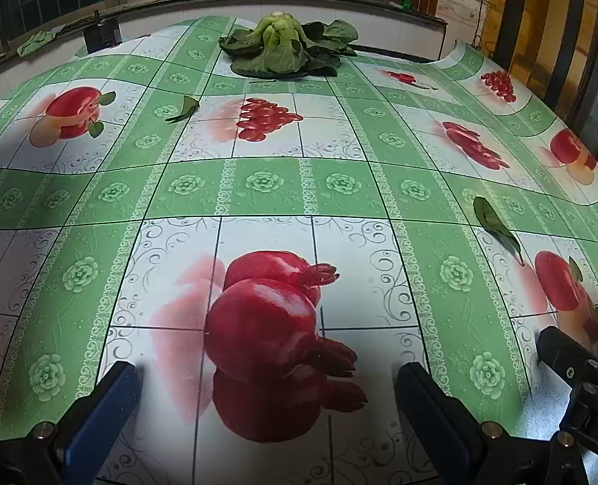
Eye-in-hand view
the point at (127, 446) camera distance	8.0 centimeters.
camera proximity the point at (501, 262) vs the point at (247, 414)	The point at (247, 414).
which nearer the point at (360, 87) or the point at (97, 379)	The point at (97, 379).
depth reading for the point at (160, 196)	17.1 centimeters.
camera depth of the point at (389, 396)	10.4 centimeters.
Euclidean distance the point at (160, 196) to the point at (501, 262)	21.3 centimeters.
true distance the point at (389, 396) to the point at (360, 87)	33.8 centimeters.
